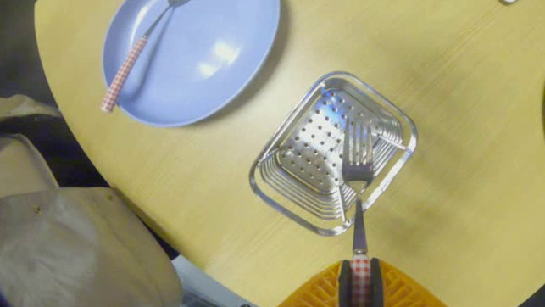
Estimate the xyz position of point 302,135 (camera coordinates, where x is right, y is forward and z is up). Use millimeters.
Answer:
(28, 263, 20)

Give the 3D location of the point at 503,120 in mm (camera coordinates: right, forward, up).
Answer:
(250, 226, 45)

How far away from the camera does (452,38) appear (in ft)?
0.734

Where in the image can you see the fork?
[358, 177]

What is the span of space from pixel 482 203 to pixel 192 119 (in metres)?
0.339

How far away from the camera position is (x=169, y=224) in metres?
0.327

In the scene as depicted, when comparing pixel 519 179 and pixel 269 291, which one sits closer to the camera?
pixel 519 179

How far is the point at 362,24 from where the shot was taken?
0.800 ft

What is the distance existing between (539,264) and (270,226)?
0.412 metres

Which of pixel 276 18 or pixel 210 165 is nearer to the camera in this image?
pixel 276 18

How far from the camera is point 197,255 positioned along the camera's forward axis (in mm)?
328

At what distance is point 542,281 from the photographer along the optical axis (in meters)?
0.244

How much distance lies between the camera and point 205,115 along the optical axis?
26.2cm

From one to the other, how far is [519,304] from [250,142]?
52.6 cm

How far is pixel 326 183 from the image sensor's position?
26.7cm

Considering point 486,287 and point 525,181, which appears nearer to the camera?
point 525,181

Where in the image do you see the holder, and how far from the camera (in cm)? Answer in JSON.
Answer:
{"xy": [291, 194], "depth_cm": 26.6}

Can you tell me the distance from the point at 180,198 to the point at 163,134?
0.276 feet

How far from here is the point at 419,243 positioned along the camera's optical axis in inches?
10.84
